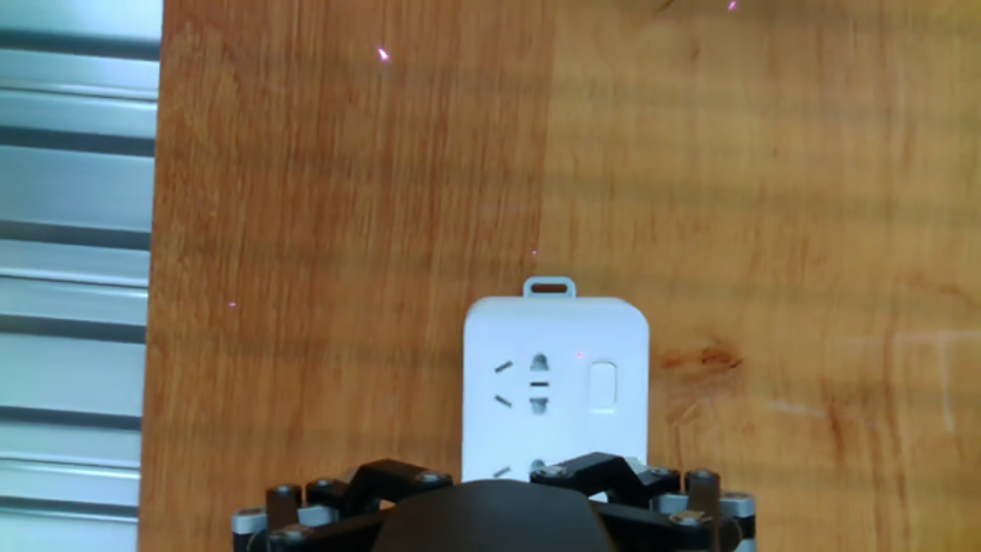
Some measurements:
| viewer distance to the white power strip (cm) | 27.4 |
